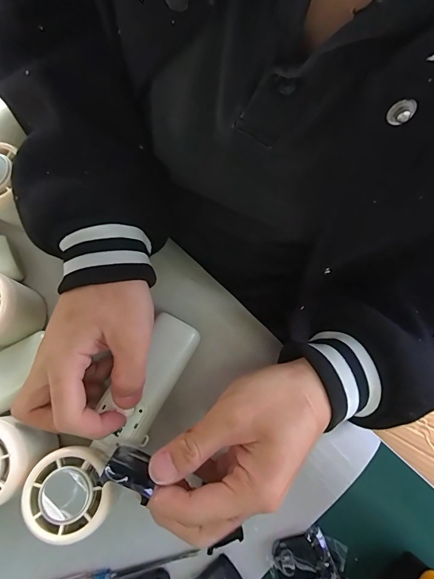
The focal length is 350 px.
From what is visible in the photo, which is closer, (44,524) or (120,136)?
(44,524)

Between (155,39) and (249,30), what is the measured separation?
0.054 metres

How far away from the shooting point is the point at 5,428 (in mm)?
224

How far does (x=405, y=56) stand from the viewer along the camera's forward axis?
12.2 centimetres

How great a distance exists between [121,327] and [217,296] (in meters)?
0.115

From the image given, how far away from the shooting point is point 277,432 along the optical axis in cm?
18.9

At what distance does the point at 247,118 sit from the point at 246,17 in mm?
40

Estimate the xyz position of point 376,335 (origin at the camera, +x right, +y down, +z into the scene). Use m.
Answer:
(0.105, 0.031, 0.227)

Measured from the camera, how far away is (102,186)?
0.831ft

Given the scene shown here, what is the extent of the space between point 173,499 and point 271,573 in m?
0.122

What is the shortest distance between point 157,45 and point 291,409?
0.671 feet

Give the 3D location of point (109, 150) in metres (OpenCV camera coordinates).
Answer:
(-0.074, -0.095, 0.249)

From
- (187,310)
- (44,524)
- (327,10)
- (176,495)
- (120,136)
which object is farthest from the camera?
(187,310)

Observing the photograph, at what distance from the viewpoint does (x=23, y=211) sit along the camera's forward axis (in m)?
0.240

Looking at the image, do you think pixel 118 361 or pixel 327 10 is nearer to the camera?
pixel 327 10

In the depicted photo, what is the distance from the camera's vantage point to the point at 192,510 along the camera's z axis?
180mm

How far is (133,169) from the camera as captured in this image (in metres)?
0.260

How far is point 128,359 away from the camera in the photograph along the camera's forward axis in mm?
223

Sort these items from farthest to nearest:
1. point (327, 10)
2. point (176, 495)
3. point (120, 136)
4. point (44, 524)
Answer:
point (120, 136) → point (44, 524) → point (176, 495) → point (327, 10)

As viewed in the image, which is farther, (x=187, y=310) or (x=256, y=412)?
(x=187, y=310)

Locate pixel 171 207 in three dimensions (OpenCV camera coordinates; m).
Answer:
(-0.036, -0.063, 0.277)

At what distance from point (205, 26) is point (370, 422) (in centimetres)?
25.1

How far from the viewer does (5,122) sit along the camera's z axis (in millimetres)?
309
